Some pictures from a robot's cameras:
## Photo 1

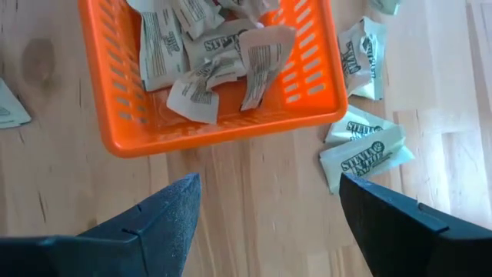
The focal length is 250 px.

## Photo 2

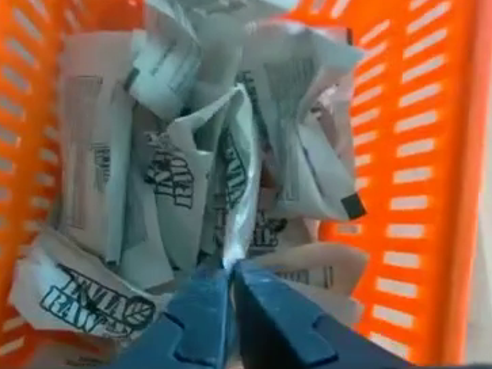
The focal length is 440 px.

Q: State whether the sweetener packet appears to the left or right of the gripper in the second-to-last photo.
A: Right.
